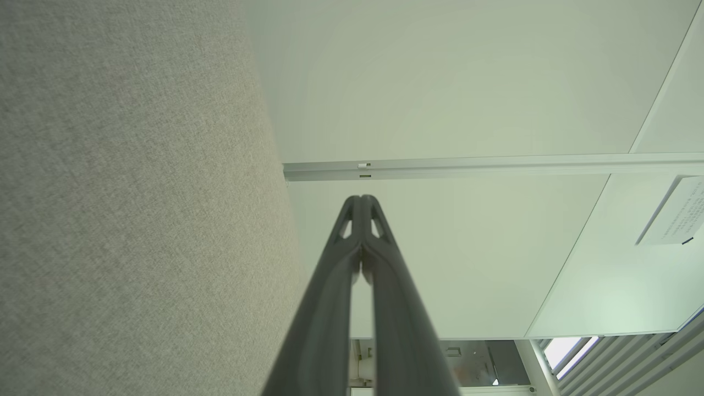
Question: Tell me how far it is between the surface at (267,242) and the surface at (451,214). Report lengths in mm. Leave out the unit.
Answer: 632

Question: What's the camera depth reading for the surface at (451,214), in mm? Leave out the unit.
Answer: 815

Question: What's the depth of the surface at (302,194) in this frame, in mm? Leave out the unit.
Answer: 825

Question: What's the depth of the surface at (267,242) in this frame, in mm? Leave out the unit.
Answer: 334

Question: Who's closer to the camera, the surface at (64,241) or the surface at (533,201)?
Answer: surface at (64,241)

